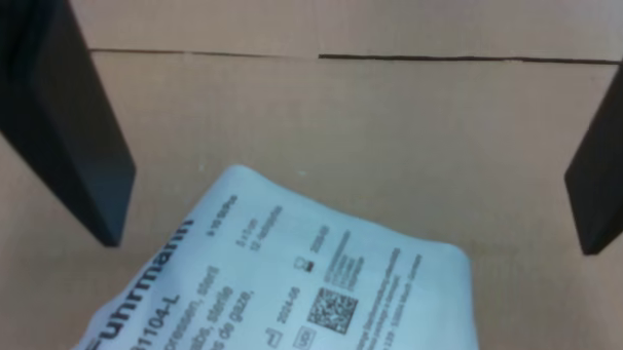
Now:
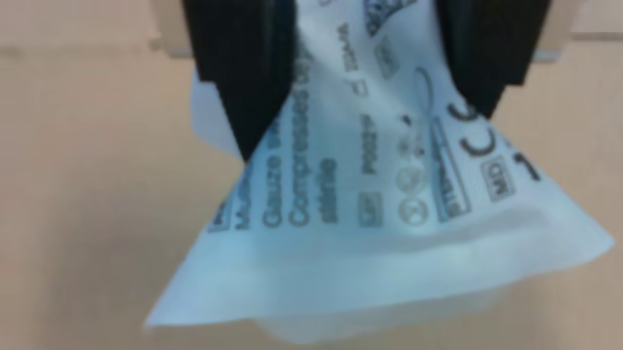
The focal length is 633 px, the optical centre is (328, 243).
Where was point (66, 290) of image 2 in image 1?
out of view
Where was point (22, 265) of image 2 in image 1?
out of view
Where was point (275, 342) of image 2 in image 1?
out of view
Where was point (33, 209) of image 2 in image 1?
out of view
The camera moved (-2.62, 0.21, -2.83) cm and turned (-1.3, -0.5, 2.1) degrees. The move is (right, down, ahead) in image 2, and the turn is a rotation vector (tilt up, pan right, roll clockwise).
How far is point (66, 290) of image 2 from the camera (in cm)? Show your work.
Same point in image 1: out of view, so can't triangulate
Depth ≈ 17.3 cm
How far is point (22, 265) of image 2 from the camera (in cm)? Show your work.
Same point in image 1: out of view, so can't triangulate
Depth ≈ 17.6 cm
